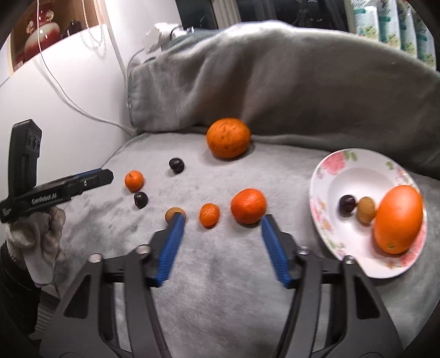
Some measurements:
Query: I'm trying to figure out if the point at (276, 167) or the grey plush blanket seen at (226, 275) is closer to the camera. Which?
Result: Closer: the grey plush blanket seen at (226, 275)
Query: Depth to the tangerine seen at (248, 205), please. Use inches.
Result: The tangerine seen at (248, 205) sits about 6.7 inches away.
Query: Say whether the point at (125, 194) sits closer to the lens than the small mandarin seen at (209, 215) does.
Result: no
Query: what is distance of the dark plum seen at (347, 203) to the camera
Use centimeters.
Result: The dark plum seen at (347, 203) sits about 14.5 centimeters away.
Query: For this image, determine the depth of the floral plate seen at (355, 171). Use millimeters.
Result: 178 millimeters, roughly.
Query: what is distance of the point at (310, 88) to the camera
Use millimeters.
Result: 193 millimeters or so.
